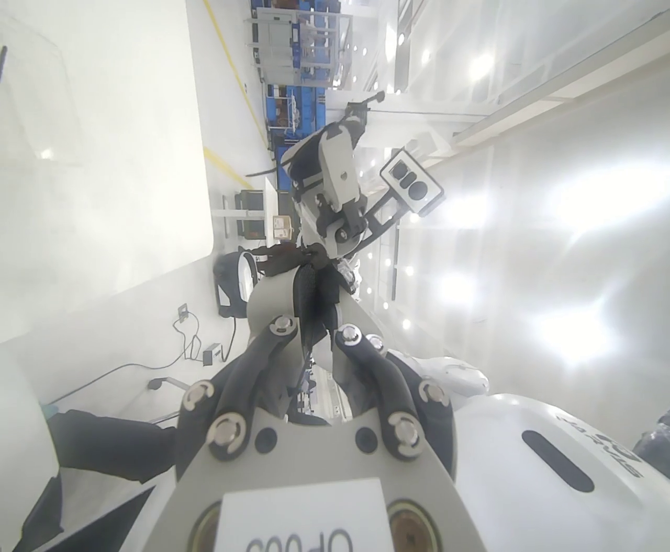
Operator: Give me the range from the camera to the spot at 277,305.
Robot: 11.2 cm
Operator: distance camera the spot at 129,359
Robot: 118.6 cm
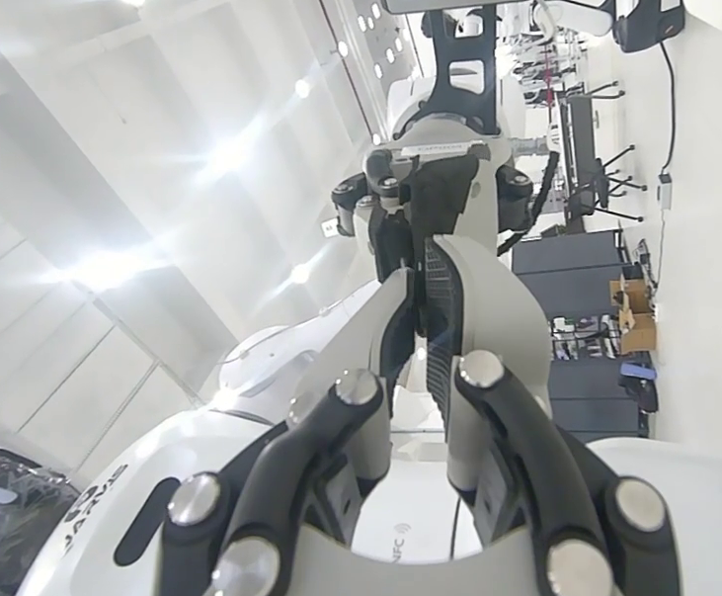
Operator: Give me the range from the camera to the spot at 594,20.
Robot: 240.8 cm
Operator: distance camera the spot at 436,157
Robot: 19.8 cm
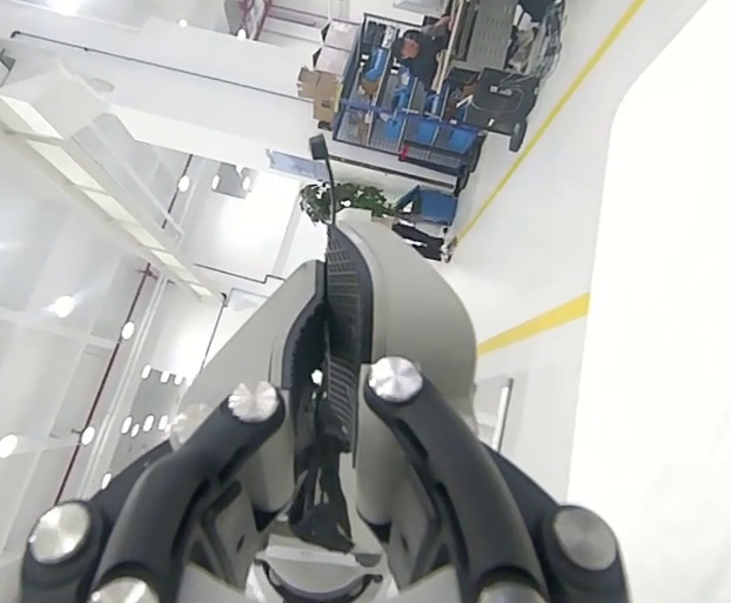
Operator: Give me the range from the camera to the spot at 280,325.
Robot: 10.6 cm
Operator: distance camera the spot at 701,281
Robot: 45.0 cm
